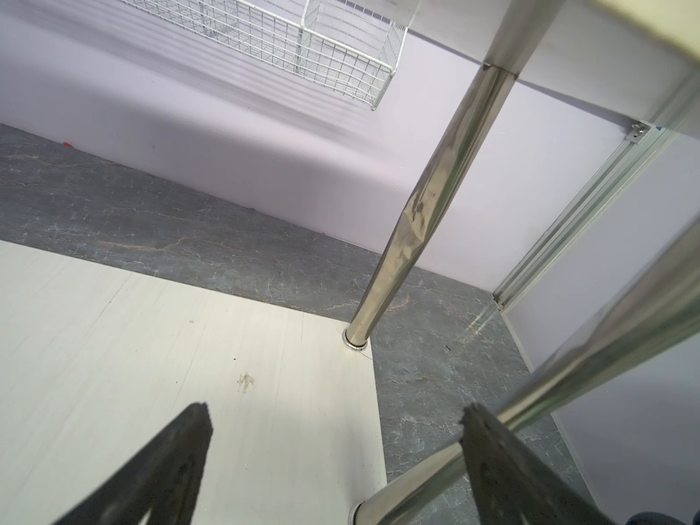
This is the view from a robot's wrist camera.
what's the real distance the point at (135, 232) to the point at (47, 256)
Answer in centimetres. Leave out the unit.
15.3
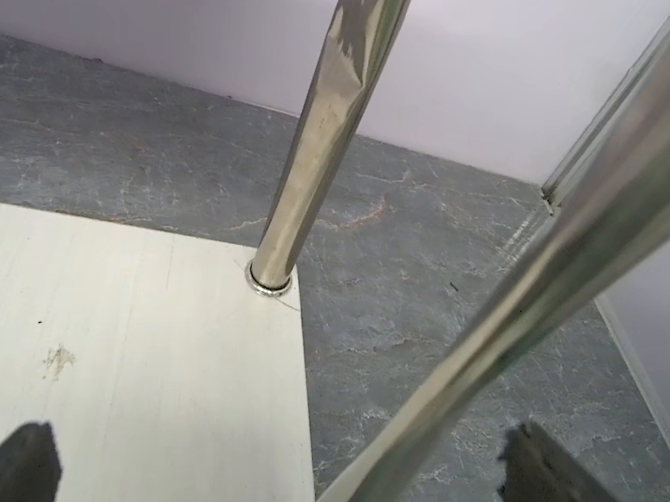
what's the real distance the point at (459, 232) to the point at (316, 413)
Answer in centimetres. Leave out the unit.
27.0
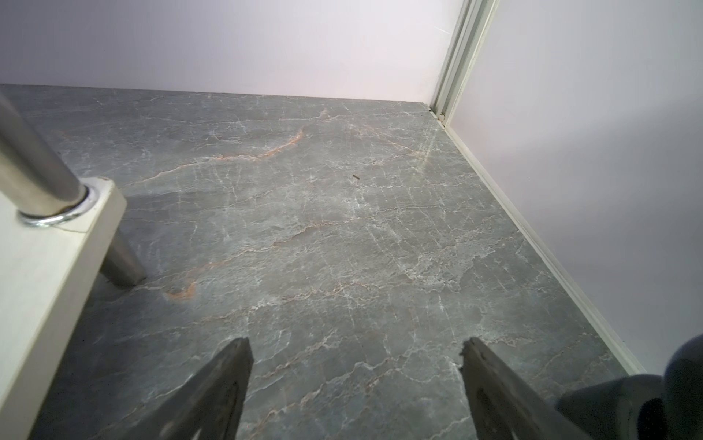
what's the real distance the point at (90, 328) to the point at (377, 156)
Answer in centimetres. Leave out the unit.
28.8
